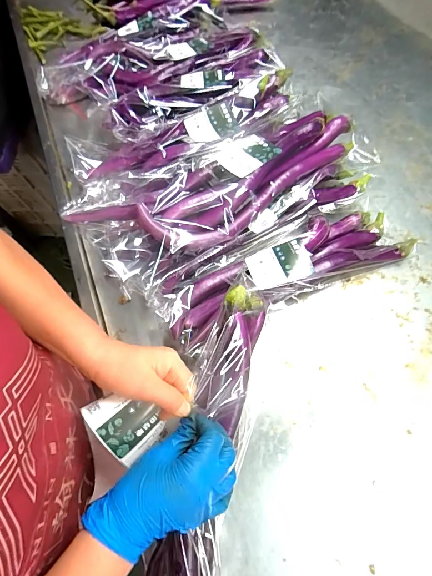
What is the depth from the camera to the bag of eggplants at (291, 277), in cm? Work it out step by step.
Edges: (179, 344), (413, 240)
True size across the line of sight ≈ 36.5 cm
Apparent size = √((413 - 179)² + (344 - 240)²) = 256 px
Focal length ≈ 320 px
Depth = focal length × true size / apparent size = 320 × 36.5 / 256 = 45.6 cm
